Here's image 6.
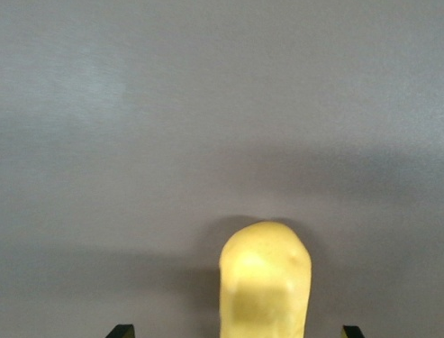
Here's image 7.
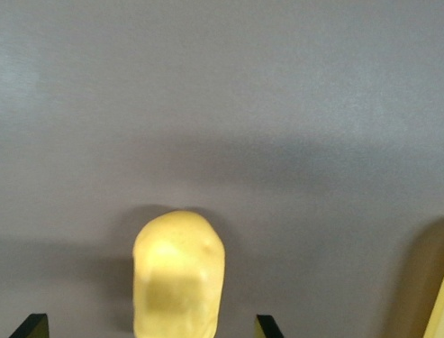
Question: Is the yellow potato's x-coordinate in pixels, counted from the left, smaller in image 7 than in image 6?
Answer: yes

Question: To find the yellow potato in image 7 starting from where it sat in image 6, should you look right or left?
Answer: left

